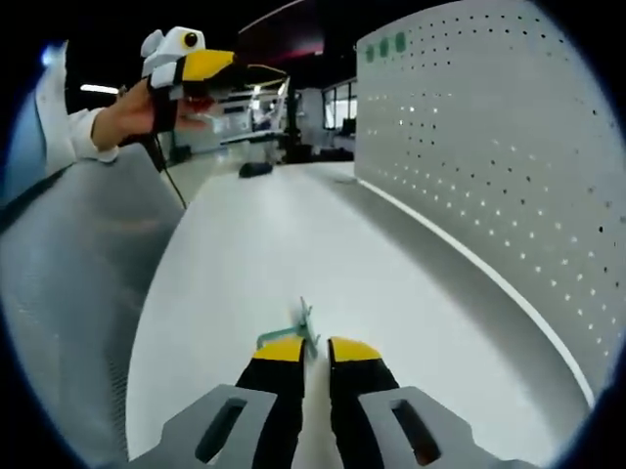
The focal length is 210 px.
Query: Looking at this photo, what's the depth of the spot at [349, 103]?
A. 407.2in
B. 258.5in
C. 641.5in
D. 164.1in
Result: D.
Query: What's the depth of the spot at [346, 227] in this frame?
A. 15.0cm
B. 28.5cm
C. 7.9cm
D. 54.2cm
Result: B.
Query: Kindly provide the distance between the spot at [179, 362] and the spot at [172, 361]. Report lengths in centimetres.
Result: 0.7cm
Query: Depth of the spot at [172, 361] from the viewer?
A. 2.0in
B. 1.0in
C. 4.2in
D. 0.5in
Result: C.
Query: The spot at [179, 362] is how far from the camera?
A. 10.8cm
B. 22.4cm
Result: A.
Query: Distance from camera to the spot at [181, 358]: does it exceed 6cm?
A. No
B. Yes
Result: B.
